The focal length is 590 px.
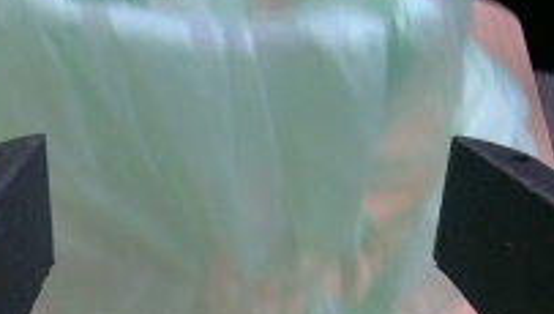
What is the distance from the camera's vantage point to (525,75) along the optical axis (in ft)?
1.531

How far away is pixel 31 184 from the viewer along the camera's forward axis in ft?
0.284

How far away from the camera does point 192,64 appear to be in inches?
4.59

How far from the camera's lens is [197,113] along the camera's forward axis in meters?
0.122

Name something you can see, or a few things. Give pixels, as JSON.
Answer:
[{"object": "bag", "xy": [162, 121]}]

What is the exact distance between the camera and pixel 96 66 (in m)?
0.113
